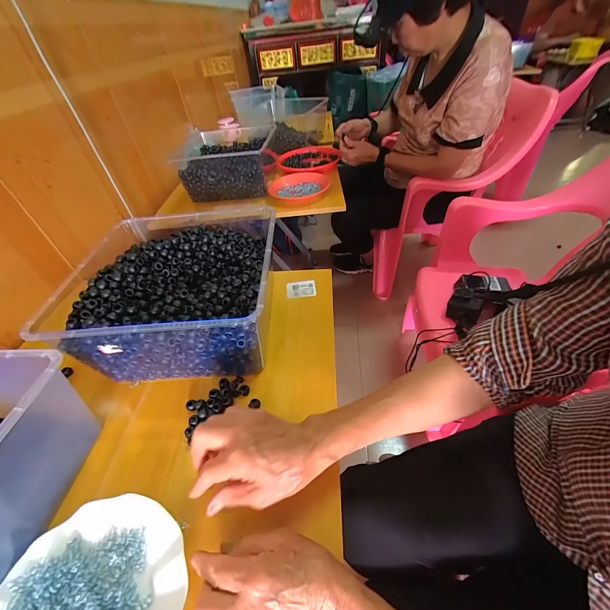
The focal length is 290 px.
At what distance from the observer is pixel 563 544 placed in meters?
0.304

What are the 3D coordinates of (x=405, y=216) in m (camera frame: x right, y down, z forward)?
(0.342, -0.303, 0.993)

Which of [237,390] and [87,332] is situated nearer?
[87,332]

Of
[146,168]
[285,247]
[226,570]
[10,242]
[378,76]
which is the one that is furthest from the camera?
[378,76]

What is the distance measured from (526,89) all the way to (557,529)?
115.6cm

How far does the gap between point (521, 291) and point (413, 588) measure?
675mm

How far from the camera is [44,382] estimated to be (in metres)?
0.313

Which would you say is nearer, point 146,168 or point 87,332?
point 87,332

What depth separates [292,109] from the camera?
5.109 feet

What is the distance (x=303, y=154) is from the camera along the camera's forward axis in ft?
3.743

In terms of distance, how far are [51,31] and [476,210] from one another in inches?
42.40

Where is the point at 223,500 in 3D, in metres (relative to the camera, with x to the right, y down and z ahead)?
(-0.082, 0.196, 0.287)

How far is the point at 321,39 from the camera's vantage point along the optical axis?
2073mm

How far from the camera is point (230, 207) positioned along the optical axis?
0.905m

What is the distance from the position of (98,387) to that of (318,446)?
0.395 m

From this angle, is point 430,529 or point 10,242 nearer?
point 430,529

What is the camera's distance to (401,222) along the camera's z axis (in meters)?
1.029

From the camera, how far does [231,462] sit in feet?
0.866

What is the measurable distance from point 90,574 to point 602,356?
533 millimetres

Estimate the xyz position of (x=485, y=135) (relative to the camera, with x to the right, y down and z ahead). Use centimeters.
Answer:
(51.7, -48.4, 83.4)

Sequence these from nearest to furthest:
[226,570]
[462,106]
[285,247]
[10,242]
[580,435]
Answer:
1. [226,570]
2. [580,435]
3. [10,242]
4. [462,106]
5. [285,247]

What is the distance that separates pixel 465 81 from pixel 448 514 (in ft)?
3.100

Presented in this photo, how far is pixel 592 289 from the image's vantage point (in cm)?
23.5
